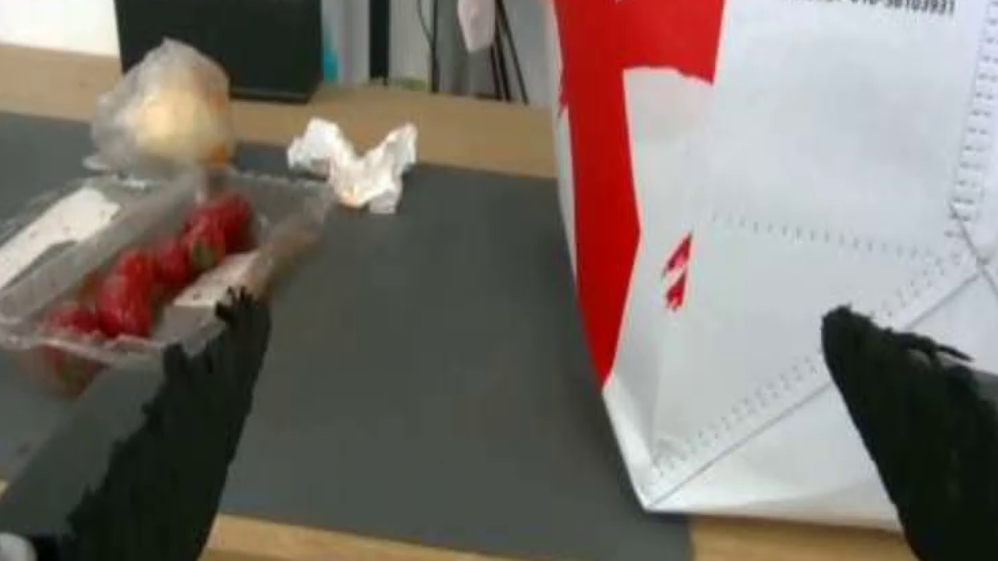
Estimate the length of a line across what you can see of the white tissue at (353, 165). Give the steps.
Actual span ≈ 10.2 cm
Edges: (288, 162), (409, 169)
Span in pixels = sqrt((409 - 288)^2 + (169 - 162)^2) = 121 px
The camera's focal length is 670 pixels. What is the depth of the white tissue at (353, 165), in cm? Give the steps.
Distance from the camera = focal length * actual span / span in pixels = 670 * 10.2 / 121 = 56.5 cm
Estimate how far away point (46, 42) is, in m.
0.886
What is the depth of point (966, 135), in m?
0.220
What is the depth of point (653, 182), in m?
0.251
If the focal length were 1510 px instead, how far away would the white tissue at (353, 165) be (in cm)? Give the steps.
Distance from the camera = focal length * actual span / span in pixels = 1510 * 10.2 / 121 = 127.3 cm
